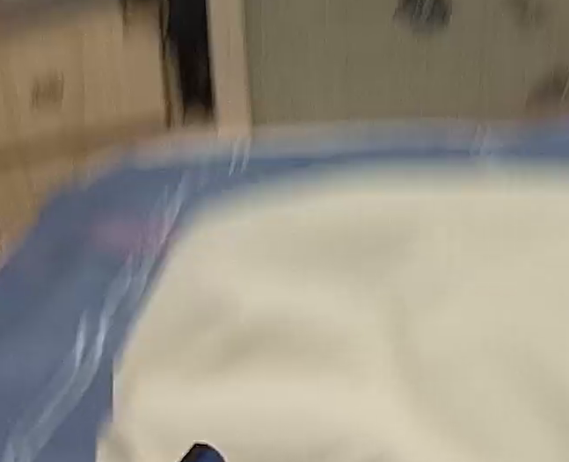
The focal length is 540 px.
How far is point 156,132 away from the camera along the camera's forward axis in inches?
35.48

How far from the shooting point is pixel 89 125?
904mm

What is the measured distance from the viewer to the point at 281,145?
0.65 m

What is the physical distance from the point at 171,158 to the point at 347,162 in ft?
0.75

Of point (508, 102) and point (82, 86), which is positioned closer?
point (508, 102)

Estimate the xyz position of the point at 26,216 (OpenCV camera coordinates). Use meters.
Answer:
(-0.522, -0.042, 0.993)

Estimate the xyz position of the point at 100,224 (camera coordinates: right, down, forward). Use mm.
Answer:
(-179, -10, 501)

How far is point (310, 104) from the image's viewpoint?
0.81 meters

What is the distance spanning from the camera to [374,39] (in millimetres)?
755

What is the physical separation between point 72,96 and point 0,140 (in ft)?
0.61

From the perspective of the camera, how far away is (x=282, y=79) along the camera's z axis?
0.79m

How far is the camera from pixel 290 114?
2.674ft

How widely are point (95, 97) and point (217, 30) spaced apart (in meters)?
0.27

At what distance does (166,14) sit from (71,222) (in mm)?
433

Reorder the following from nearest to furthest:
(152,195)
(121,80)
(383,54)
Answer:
(152,195)
(383,54)
(121,80)

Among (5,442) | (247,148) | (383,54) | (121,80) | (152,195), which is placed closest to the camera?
(5,442)

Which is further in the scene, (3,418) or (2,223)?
(2,223)

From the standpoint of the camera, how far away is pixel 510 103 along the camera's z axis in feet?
2.54

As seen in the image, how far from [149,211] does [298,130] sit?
0.38 metres

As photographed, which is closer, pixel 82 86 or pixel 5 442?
pixel 5 442

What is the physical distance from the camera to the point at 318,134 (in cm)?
82.3

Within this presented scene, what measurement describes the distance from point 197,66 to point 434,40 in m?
0.36

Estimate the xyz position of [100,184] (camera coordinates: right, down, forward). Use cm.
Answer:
(-22.5, -5.9, 62.6)
